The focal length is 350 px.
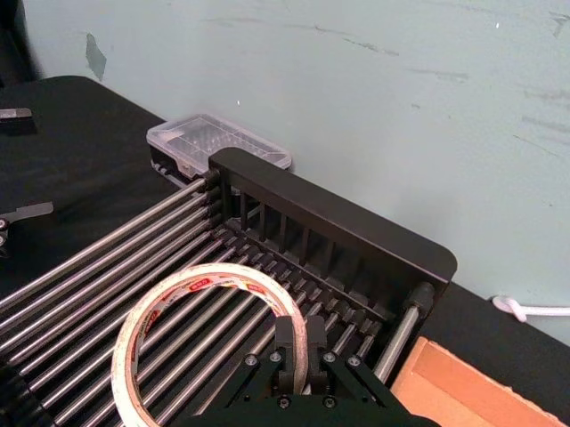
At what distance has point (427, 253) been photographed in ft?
0.777

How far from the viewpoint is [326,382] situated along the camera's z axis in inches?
5.90

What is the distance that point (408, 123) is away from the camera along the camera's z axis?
298 millimetres

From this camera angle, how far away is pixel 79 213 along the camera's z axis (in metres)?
0.372

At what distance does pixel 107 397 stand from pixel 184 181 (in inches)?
9.12

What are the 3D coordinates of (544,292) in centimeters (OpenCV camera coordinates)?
(21.7, 6.2, 29.2)

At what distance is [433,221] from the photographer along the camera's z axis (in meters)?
0.329

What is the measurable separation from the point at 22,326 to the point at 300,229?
0.210 metres

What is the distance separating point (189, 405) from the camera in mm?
233

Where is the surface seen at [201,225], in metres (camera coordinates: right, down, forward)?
(-0.080, 0.006, 0.329)

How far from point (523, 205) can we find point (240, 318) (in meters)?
0.240

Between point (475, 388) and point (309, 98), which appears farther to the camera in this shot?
point (309, 98)

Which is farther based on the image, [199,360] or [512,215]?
[512,215]

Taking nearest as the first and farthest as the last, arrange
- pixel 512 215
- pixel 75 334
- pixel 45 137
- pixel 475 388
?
1. pixel 475 388
2. pixel 75 334
3. pixel 512 215
4. pixel 45 137

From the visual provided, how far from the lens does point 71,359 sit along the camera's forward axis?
0.243 metres

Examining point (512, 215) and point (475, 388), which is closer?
point (475, 388)

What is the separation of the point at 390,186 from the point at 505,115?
117 millimetres

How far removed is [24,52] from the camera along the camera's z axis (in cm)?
82.0

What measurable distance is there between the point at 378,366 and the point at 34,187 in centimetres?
41.9

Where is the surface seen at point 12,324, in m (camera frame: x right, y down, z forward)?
(-0.167, 0.065, 0.212)

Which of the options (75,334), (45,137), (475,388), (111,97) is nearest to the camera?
(475,388)

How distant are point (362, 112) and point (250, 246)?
0.162m

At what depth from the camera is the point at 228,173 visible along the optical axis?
0.303 metres
